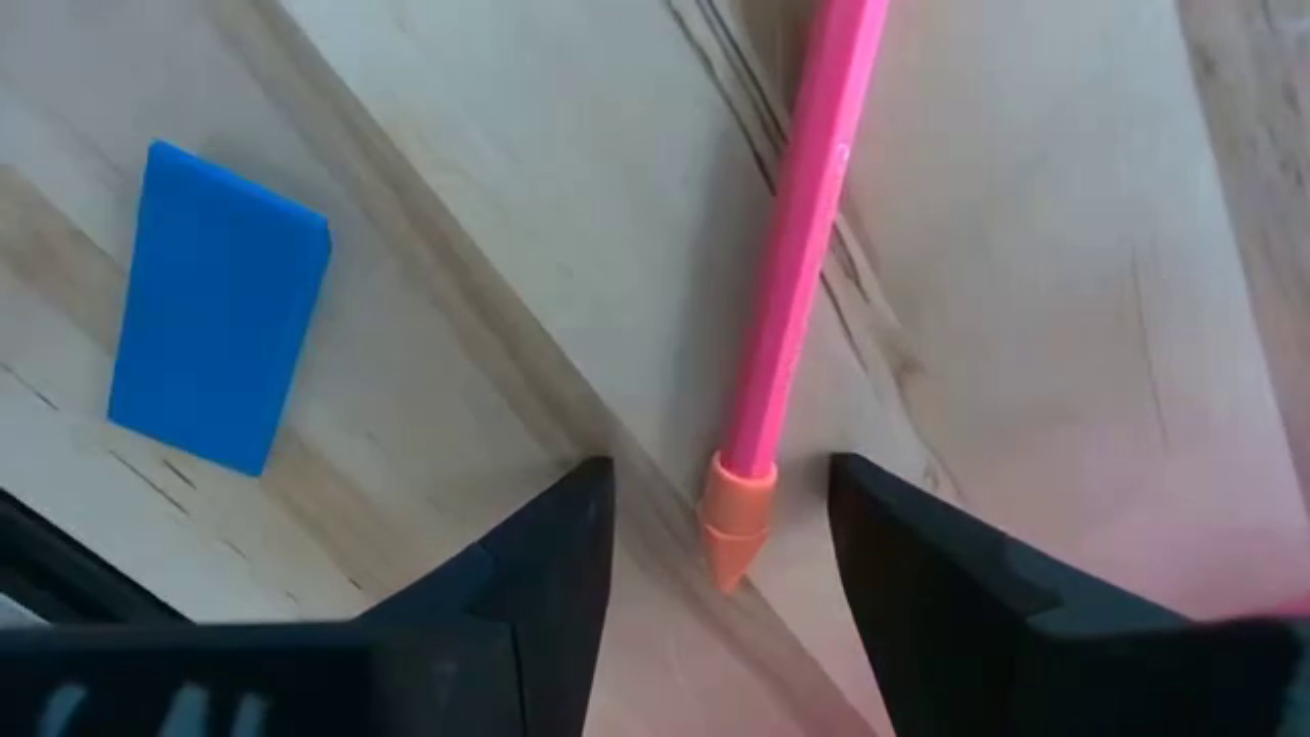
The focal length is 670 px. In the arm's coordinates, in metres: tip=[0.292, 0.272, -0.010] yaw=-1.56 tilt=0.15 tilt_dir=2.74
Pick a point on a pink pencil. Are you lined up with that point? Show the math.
Pink pencil: at (844, 37)
Spot straight below the gripper: (732, 483)
Gap right in the image ≈ 0.009 m
Gap up in the image ≈ 0.066 m
Image right, in the arm's axes = (cos(yaw), sin(yaw)) = (cos(-1.56), sin(-1.56)) = (0.011, -1.000)
Image up, in the arm's axes = (-sin(yaw), cos(yaw)) = (1.000, 0.011)
Move = gap right × image right + gap up × image up = 0.009 × (0.011, -1.000) + 0.066 × (1.000, 0.011) = (0.066, -0.008) m
New position = tip + move = (0.292, 0.272) + (0.066, -0.008) = (0.358, 0.264) m
Distance to move = √(0.066² + (-0.008)²) = 0.066 m
Lined up (within 0.02 m)? 0.066 ≥ 0.02, so no
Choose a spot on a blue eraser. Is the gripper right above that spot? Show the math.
Blue eraser: at (234, 246)
Spot straight below the gripper: (732, 483)
Gap right in the image ≈ -0.065 m
Gap up in the image ≈ 0.043 m
Image right, in the arm's axes = (cos(yaw), sin(yaw)) = (cos(-1.56), sin(-1.56)) = (0.011, -1.000)
Image up, in the arm's axes = (-sin(yaw), cos(yaw)) = (1.000, 0.011)
Move = gap right × image right + gap up × image up = -0.065 × (0.011, -1.000) + 0.043 × (1.000, 0.011) = (0.042, 0.065) m
New position = tip + move = (0.292, 0.272) + (0.042, 0.065) = (0.334, 0.337) m
Distance to move = √(0.042² + 0.065²) = 0.077 m
Lined up (within 0.02 m)? 0.077 ≥ 0.02, so no
